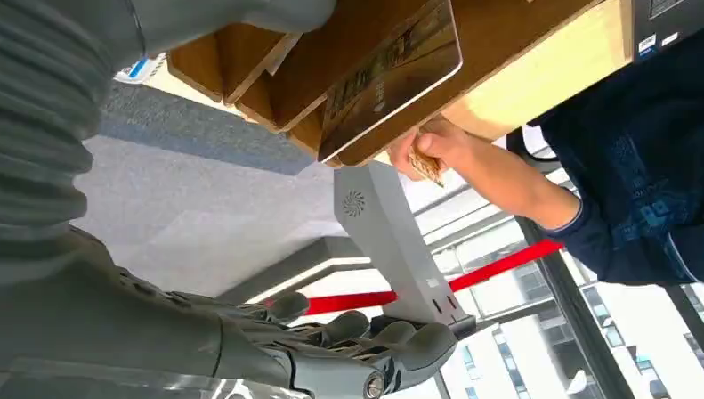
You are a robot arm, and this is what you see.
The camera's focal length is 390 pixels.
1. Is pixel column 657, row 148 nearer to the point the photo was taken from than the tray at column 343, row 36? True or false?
False.
